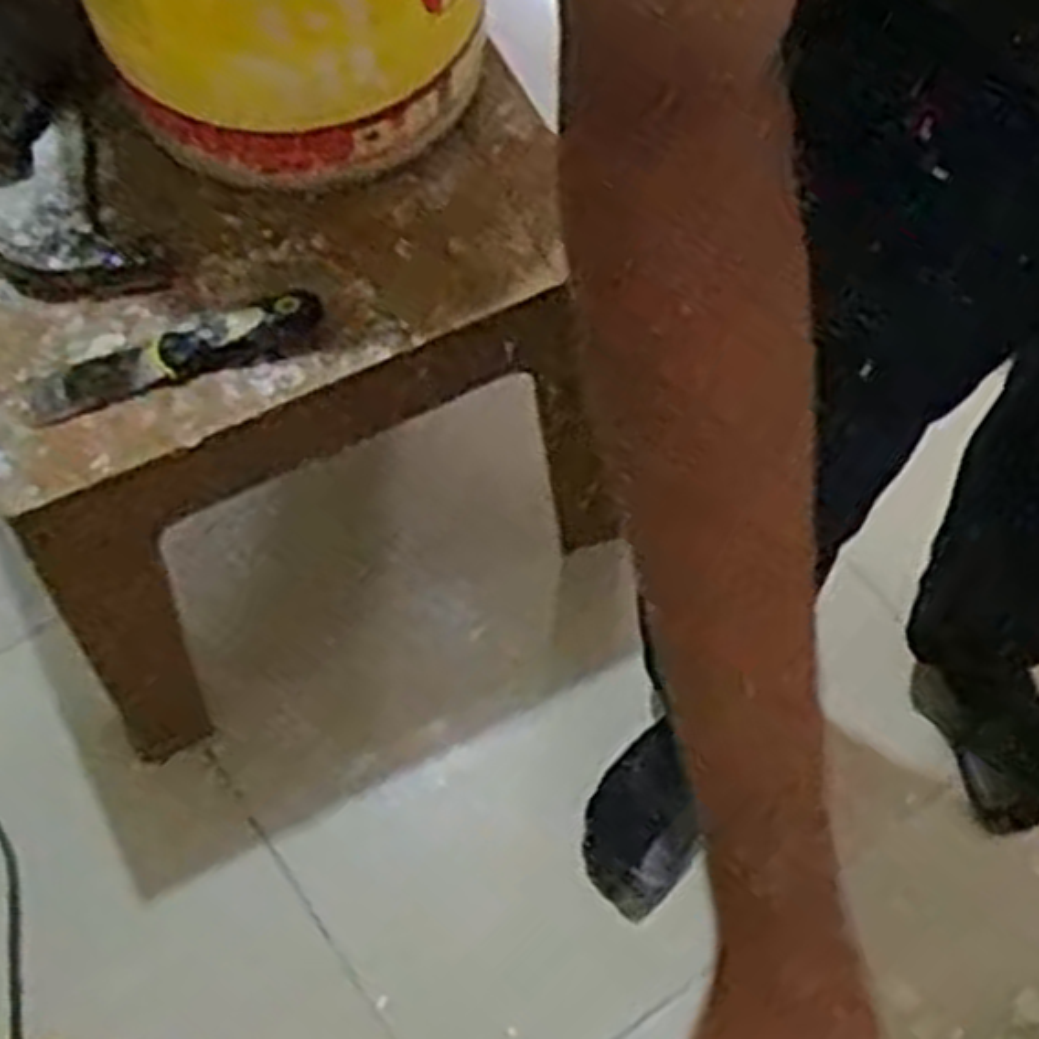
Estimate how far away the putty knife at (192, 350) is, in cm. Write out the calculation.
Edge pixels: (27, 407), (323, 312)
Real span parallel to the image plane ≈ 20.5 cm
Span in the image = √((323 - 27)² + (407 - 312)²) = 311 px
Focal length ≈ 1430 px
Depth = focal length · real span / span in the image = 1430 · 20.5 / 311 = 94.3 cm
